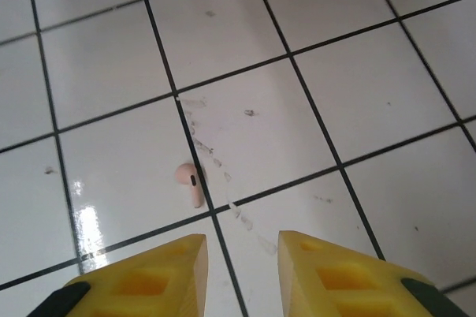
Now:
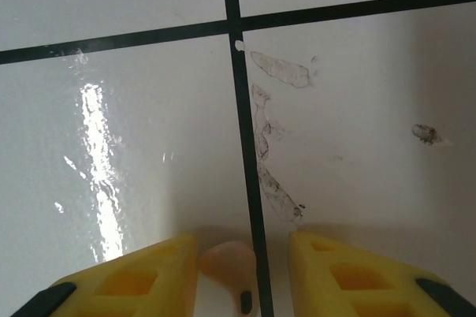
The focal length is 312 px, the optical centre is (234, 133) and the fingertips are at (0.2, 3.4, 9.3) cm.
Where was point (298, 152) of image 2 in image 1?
[205, 129]
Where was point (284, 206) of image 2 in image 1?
[205, 151]
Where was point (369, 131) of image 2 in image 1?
[229, 116]
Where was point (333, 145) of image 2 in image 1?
[218, 124]
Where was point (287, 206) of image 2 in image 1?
[206, 150]
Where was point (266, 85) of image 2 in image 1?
[189, 109]
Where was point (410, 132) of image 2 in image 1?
[244, 113]
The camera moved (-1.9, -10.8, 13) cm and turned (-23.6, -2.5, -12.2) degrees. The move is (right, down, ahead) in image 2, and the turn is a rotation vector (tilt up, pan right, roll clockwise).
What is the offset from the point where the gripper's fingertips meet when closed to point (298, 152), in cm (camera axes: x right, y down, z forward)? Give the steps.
Same point in image 1: (205, 129)
Lens distortion: small
Corrected for the turn = (205, 129) rotated by (23.6, 2.5, 12.2) degrees = (233, -12)
Disparity in y = -12 − 152 = -164 px
Pixels from centre = -12 − 133 = -145 px
Depth = (focal length × move down − pixels from centre × move ahead) ÷ disparity = (312 × (-10.8) − (-145) × 13) ÷ (-164) = (-3369.6 − (-1885)) ÷ (-164) = -1484.6 ÷ (-164) = 9.1 cm
Right of the camera = (x − centre x) × depth ÷ focal length = (298 − 234) × 9.1 ÷ 312 = 1.9 cm
Down from the camera = (y − centre y) × depth ÷ focal length = (152 − 133) × 9.1 ÷ 312 = 0.6 cm
Offset = (right, down, depth) − fingertips = (1.9, 0.6, 9.1) − (0.2, 3.4, 9.3) = (1.7, -2.8, -0.2) cm
Between the fingers? no
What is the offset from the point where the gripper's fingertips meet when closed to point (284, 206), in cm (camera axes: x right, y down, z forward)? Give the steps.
Same point in image 1: (205, 151)
Lens distortion: small
Corrected for the turn = (205, 151) rotated by (23.6, 2.5, 12.2) degrees = (228, 13)
Disparity in y = 13 − 206 = -193 px
Pixels from centre = 13 − 133 = -120 px
Depth = (focal length × move down − pixels from centre × move ahead) ÷ disparity = (312 × (-10.8) − (-120) × 13) ÷ (-193) = (-3369.6 − (-1560)) ÷ (-193) = -1809.6 ÷ (-193) = 9.4 cm
Right of the camera = (x − centre x) × depth ÷ focal length = (284 − 234) × 9.4 ÷ 312 = 1.5 cm
Down from the camera = (y − centre y) × depth ÷ focal length = (206 − 133) × 9.4 ÷ 312 = 2.2 cm
Offset = (right, down, depth) − fingertips = (1.5, 2.2, 9.4) − (0.2, 3.4, 9.3) = (1.3, -1.2, 0.1) cm
Between the fingers? maybe
